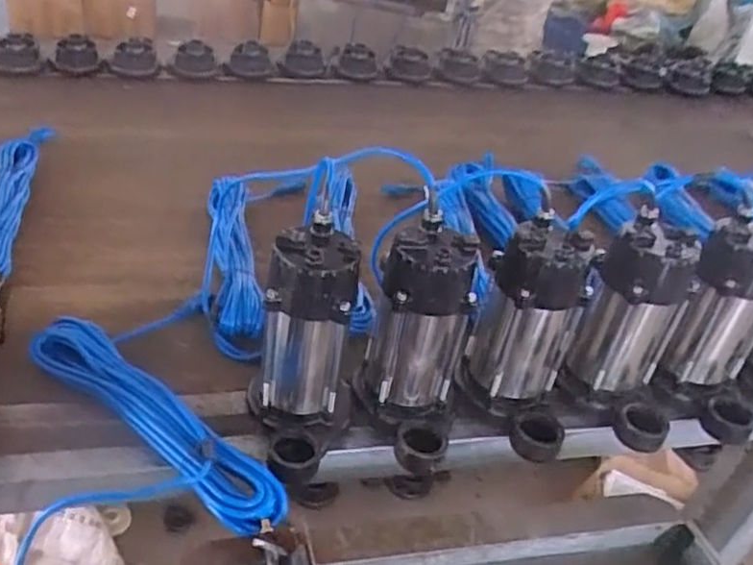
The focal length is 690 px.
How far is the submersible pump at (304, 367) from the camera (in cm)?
71.8
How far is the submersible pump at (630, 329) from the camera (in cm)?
80.2
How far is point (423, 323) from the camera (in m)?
0.691
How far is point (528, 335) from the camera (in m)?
0.714
